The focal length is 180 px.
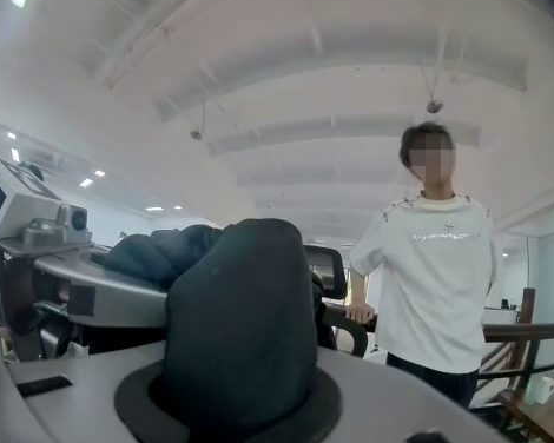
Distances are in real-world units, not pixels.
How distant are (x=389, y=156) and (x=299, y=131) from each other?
6.054 feet

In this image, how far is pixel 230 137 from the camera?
11.295ft

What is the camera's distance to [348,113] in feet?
8.897

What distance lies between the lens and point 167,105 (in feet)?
8.163

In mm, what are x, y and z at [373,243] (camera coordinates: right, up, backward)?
(413, -85, -743)

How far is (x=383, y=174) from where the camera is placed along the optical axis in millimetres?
3896

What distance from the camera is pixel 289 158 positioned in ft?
13.023

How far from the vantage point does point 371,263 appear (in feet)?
2.444

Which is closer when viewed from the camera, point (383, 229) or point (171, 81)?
point (383, 229)

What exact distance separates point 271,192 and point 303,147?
1.771 meters

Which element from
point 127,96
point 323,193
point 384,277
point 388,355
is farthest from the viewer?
point 323,193

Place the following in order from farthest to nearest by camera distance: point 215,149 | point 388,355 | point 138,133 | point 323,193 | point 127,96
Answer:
1. point 323,193
2. point 215,149
3. point 138,133
4. point 127,96
5. point 388,355

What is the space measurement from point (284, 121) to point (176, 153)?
7.963 ft

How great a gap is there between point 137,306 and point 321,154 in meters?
4.099

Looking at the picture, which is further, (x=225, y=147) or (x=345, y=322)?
(x=225, y=147)

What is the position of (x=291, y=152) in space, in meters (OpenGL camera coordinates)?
(0.340, 1.464, -3.784)

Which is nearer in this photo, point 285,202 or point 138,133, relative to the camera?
point 138,133

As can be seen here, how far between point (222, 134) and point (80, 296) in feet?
12.719

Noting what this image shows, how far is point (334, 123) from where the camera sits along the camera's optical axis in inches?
117.17

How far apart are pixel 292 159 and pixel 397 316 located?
385.6 centimetres

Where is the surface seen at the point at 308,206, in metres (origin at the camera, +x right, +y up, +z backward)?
(0.957, 0.454, -5.562)

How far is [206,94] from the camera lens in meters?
2.429

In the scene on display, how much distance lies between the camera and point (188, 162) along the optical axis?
149.81 inches
